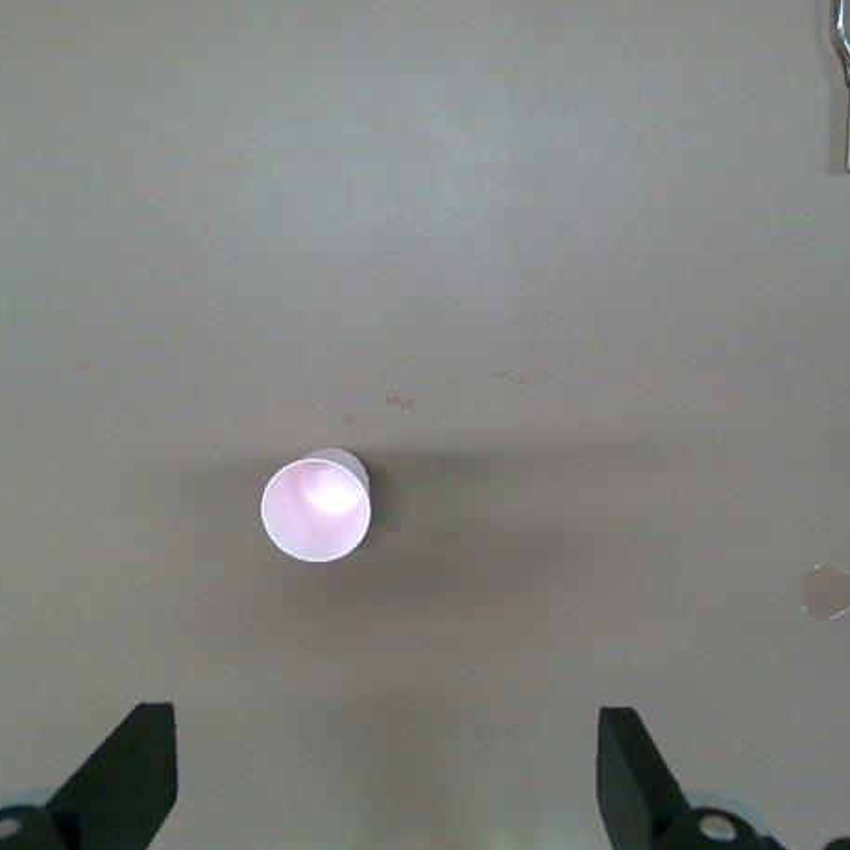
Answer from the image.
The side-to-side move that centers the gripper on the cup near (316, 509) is 8.6cm to the left.
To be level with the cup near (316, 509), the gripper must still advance 40.8cm.
